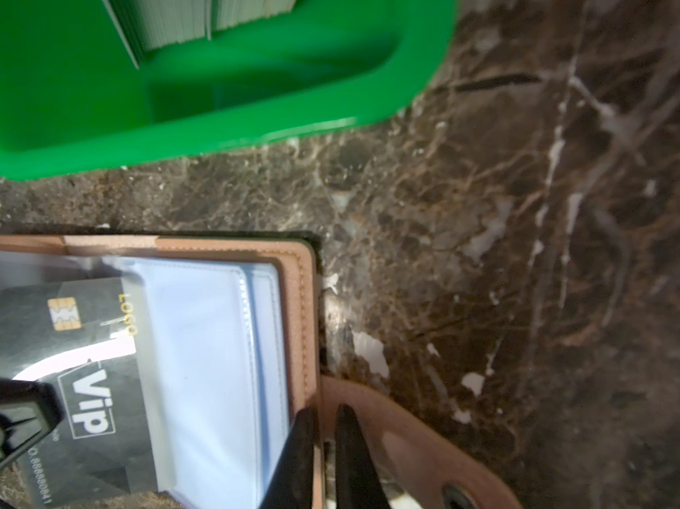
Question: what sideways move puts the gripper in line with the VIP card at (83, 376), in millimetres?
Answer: 85 millimetres to the left

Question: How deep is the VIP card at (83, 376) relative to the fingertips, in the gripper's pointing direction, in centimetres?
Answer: ~1.6 centimetres

